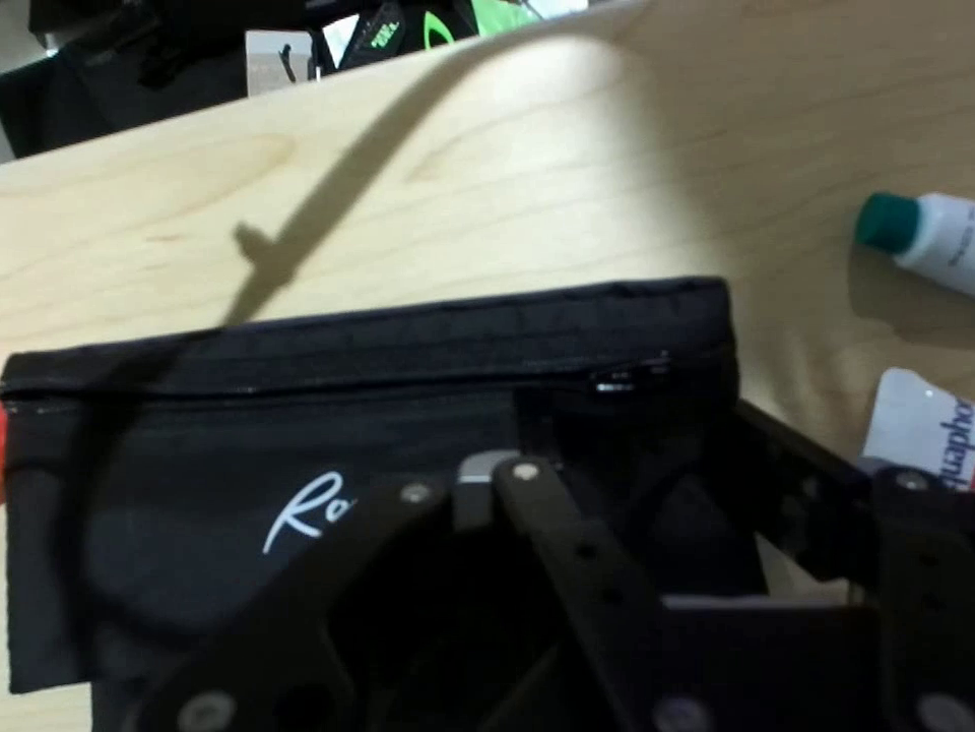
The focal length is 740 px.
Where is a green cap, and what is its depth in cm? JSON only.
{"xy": [890, 211], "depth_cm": 15.1}
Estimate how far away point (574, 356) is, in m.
0.149
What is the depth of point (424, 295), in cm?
18.1
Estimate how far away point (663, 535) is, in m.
0.156
